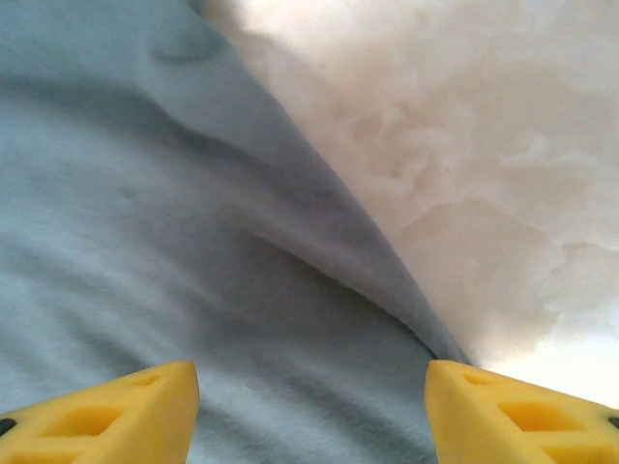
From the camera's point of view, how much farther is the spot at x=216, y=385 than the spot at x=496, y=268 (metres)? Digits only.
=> 0.022
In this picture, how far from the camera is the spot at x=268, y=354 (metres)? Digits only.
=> 0.130
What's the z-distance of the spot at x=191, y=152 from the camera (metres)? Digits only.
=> 0.126
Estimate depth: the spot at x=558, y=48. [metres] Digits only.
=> 0.102
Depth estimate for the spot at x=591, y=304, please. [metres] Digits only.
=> 0.108
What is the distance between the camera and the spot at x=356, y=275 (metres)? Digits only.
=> 0.119
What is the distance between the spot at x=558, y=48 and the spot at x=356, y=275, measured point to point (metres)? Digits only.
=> 0.084
